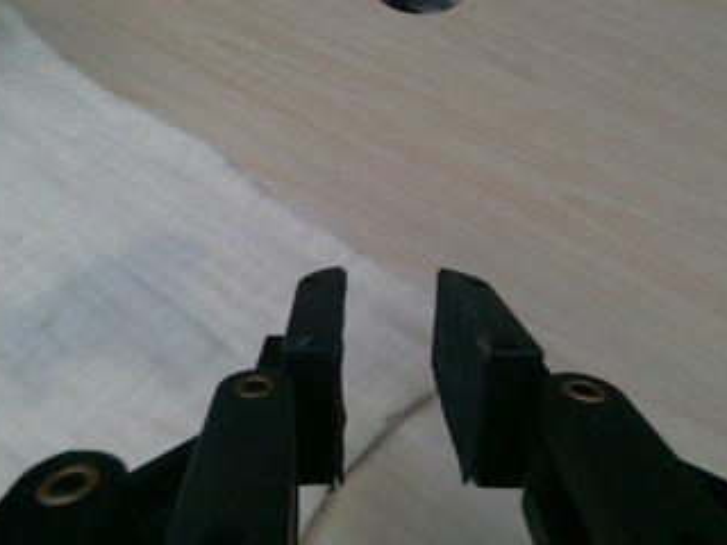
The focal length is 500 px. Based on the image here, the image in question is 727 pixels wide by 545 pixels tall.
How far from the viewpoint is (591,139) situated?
0.21m

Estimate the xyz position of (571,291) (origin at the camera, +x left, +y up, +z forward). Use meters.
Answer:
(-0.072, -0.007, 0.176)

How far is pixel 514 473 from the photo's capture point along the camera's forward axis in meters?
0.08

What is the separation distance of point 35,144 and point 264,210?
106 mm

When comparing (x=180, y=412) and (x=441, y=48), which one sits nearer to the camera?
(x=180, y=412)

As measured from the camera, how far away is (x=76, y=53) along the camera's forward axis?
229mm

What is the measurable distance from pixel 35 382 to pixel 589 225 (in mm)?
201

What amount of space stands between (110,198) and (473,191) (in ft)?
0.47

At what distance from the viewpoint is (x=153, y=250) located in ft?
0.58

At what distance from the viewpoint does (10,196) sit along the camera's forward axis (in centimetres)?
18.8

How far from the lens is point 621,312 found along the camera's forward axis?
173mm

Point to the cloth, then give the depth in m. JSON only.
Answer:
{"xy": [28, 262], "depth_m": 0.173}

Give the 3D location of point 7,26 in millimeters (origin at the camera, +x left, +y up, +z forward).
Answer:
(178, 124, 237)

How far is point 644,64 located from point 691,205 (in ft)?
0.27

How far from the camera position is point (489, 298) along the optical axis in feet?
0.29

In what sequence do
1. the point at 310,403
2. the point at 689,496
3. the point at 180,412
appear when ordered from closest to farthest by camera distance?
the point at 689,496, the point at 310,403, the point at 180,412

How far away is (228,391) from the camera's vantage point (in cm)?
6.7

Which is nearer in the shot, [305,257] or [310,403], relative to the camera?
[310,403]
